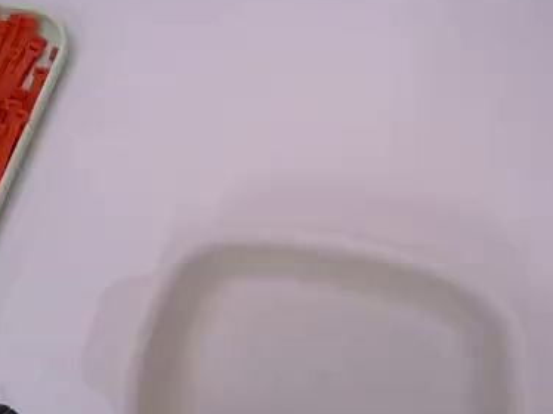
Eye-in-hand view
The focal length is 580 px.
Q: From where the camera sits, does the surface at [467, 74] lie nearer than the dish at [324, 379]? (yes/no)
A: no
